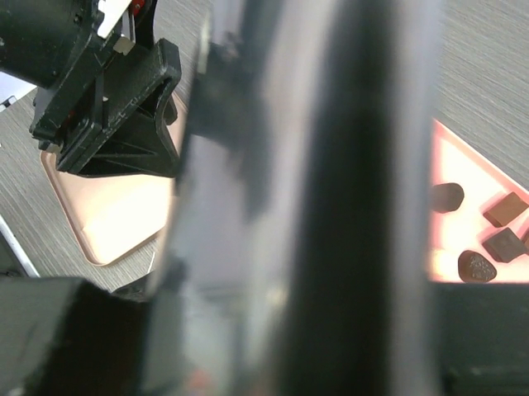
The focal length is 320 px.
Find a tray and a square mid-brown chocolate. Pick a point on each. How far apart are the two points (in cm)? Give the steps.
Tray: at (114, 214), depth ≈ 37.1 cm
Square mid-brown chocolate: at (511, 205), depth ≈ 32.3 cm
Difference across the image ≈ 42.2 cm
Depth difference = 37.1 − 32.3 = 4.8 cm
Total distance = √(difference across the image² + depth difference²) = √(42.2² + 4.8²) = 42.5 cm
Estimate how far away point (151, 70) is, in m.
0.148
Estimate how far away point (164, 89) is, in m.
0.158
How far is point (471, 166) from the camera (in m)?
0.351
